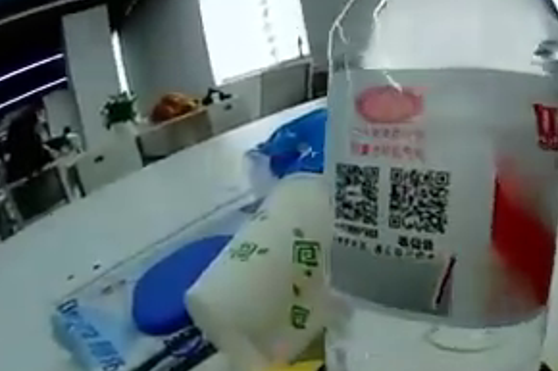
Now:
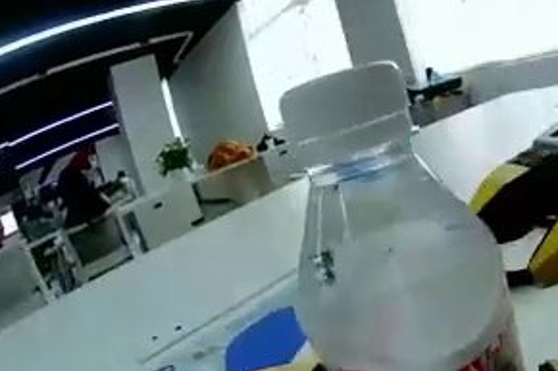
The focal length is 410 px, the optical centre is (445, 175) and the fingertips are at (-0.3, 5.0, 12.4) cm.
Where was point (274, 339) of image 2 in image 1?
[186, 268]
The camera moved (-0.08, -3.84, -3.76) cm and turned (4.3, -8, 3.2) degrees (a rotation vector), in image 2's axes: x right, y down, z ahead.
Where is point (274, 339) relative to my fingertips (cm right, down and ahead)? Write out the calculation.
Same point in image 1: (186, 268)
Lens distortion: too large to triangulate
Estimated depth ≈ 27.6 cm
Right of the camera ≈ -13.1 cm
Down from the camera ≈ 12.5 cm
From the fingertips = (right, down, depth) - fingertips = (-13.1, 12.5, 27.6) - (-0.3, 5.0, 12.4) = (-12.8, 7.5, 15.2) cm
Would closing now pinch that exact spot? no
